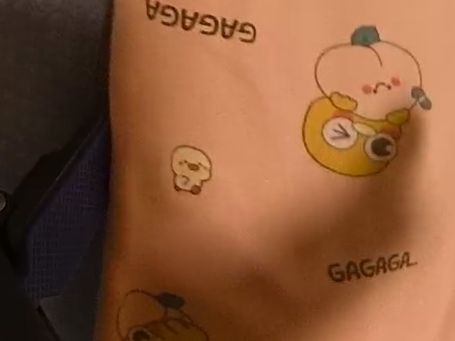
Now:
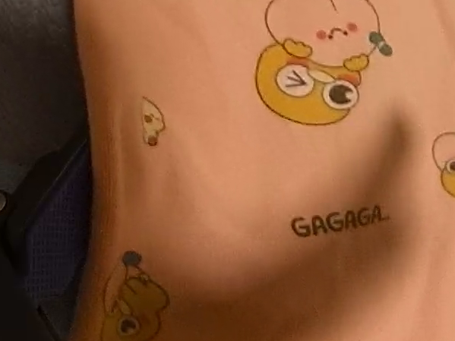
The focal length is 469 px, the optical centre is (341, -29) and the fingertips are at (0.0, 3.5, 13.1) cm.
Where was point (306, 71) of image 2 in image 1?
[350, 124]
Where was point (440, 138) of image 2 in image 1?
out of view
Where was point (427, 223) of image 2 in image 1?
[450, 267]
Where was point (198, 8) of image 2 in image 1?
[252, 60]
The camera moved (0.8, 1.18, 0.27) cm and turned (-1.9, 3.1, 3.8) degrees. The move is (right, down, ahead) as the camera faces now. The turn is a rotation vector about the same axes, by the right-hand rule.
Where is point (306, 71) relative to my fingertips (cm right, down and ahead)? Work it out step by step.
Same point in image 1: (350, 124)
Lens distortion: too large to triangulate
Estimated depth ≈ 12.9 cm
Right of the camera = (x − centre x) × depth / focal length = (306 − 341) × 12.9 / 469 = -1.0 cm
Down from the camera = (y − centre y) × depth / focal length = (71 − (-29)) × 12.9 / 469 = 2.8 cm
Offset = (right, down, depth) − fingertips = (-1.0, 2.8, 12.9) − (0.0, 3.5, 13.1) = (-1.0, -0.7, -0.2) cm
If I closed now, would that point be between the fingertips? yes
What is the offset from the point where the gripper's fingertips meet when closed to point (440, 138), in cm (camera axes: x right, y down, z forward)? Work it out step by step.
Same point in image 1: out of view, so can't triangulate
Estimated depth ≈ 15.0 cm
Right of the camera ≈ 3.3 cm
Down from the camera ≈ 5.7 cm
Offset = (right, down, depth) − fingertips = (3.3, 5.7, 15.0) − (0.0, 3.5, 13.1) = (3.3, 2.2, 1.9) cm
If I closed now, would that point be between the fingertips? no
